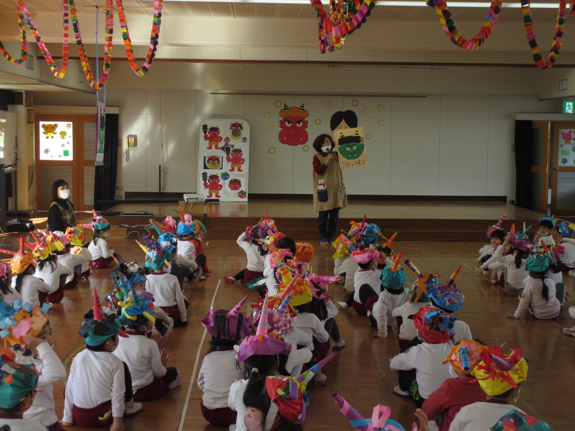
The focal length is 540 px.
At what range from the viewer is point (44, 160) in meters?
11.7

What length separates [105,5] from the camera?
6.88 meters

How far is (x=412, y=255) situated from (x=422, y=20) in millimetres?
3426

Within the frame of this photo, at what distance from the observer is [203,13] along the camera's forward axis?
7.39 metres

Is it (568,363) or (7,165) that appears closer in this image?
(568,363)

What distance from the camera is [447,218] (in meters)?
9.82

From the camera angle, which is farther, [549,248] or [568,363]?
[549,248]

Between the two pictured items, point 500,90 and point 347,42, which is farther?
point 500,90

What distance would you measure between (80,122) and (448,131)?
27.2 ft

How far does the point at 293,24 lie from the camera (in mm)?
7730

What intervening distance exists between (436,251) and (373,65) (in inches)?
126

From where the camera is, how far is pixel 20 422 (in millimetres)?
2111

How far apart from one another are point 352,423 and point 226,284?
172 inches

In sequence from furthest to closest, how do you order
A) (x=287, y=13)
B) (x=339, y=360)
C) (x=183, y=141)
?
(x=183, y=141) > (x=287, y=13) > (x=339, y=360)

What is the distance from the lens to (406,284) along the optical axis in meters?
6.38

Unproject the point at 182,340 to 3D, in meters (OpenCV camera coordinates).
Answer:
(-0.89, 1.05, 4.51)

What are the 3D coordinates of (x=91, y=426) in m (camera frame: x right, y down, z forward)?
(-1.10, 1.18, 3.01)

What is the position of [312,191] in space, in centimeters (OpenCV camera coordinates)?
(58, -57, 1266)

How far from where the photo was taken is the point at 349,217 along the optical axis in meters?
9.87

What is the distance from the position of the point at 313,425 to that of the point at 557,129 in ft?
34.6

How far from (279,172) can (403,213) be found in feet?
10.8

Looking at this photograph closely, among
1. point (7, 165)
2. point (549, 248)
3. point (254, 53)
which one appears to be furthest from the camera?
point (7, 165)

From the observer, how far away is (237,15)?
24.9ft
